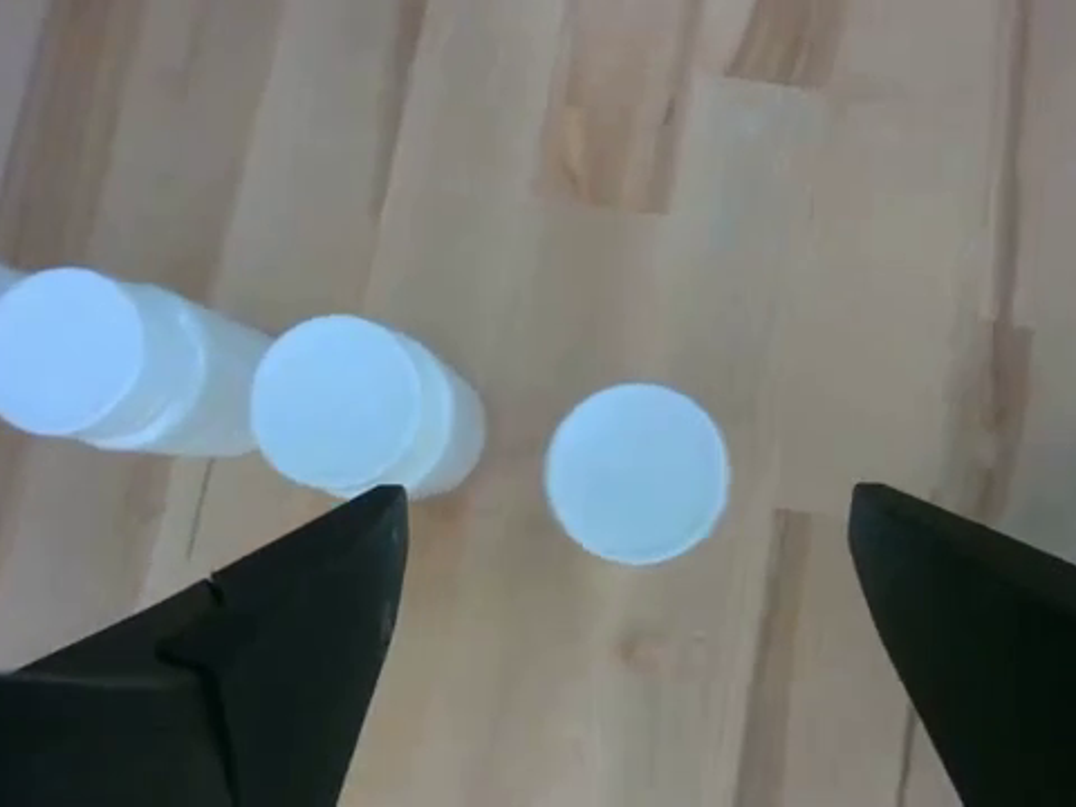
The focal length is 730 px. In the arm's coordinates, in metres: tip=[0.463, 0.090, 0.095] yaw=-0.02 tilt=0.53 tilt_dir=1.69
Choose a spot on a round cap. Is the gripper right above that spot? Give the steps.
Round cap: at (635, 474)
Going straight down, the gripper lands at: (648, 520)
Offset right in the image: about -0.002 m
Offset up in the image: about 0.009 m
Image right, in the arm's axes = (cos(yaw), sin(yaw)) = (cos(-0.02), sin(-0.02)) = (1.000, -0.020)
Image up, in the arm's axes = (-sin(yaw), cos(yaw)) = (0.020, 1.000)
Move = offset right * image right + offset up * image up = -0.002 * (1.000, -0.020) + 0.009 * (0.020, 1.000) = (-0.002, 0.009) m
New position = tip + move = (0.463, 0.090) + (-0.002, 0.009) = (0.461, 0.099) m
Distance to move = sqrt((-0.002)^2 + 0.009^2) = 0.009 m
Lined up (within 0.02 m)? 0.009 < 0.02, so yes
